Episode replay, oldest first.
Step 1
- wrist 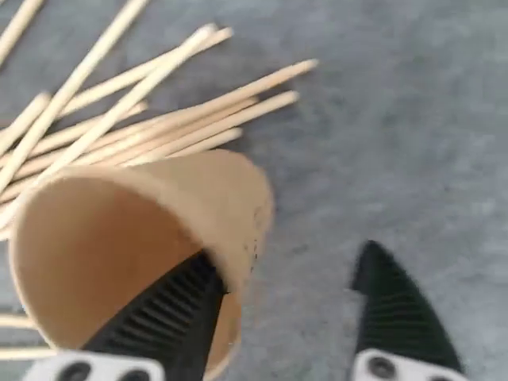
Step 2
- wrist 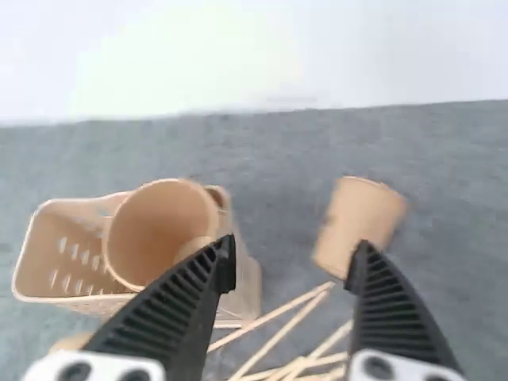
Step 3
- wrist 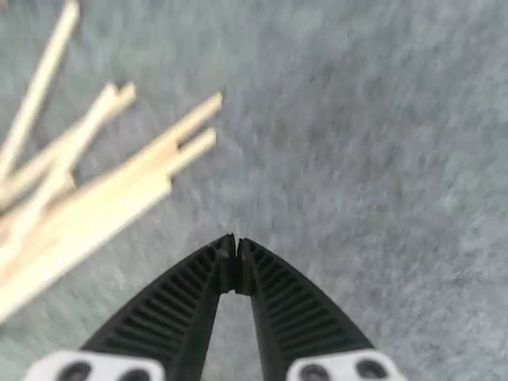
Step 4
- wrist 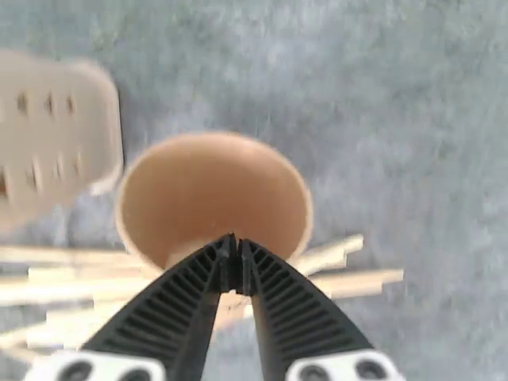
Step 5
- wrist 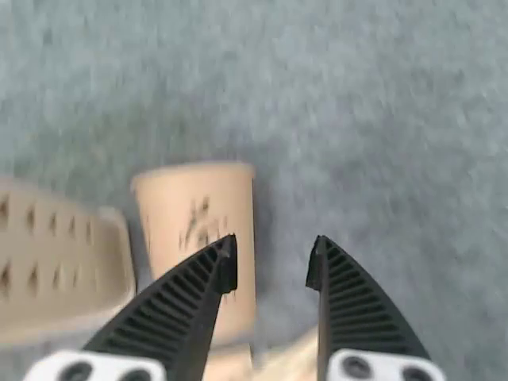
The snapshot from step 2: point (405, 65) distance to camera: 16 inches
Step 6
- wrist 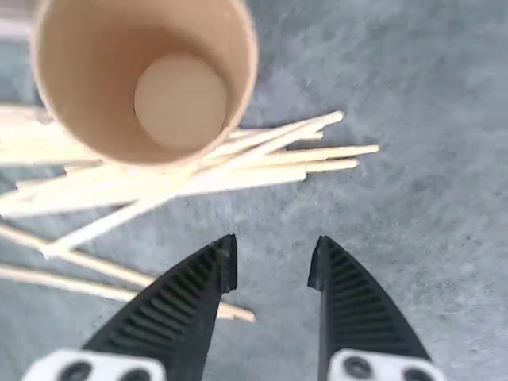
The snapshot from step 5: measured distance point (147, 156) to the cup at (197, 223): 4 inches
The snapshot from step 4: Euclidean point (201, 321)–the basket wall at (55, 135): 4 inches
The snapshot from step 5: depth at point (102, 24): 12 inches
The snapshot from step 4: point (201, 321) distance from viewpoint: 4 inches
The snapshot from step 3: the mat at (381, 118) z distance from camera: 7 inches
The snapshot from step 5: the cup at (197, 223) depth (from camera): 7 inches
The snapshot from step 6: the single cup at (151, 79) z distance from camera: 8 inches
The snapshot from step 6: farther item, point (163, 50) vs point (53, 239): point (53, 239)
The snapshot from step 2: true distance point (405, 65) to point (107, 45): 13 inches
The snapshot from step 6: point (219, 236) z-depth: 10 inches
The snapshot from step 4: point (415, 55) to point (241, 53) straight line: 4 inches
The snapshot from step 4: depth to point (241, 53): 8 inches
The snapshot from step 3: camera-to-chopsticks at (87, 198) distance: 7 inches
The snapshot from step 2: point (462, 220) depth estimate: 14 inches
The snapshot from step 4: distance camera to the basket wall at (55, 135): 6 inches
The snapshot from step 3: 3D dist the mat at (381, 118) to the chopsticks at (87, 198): 6 inches
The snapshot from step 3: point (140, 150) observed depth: 7 inches
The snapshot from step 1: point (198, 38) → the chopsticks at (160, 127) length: 2 inches
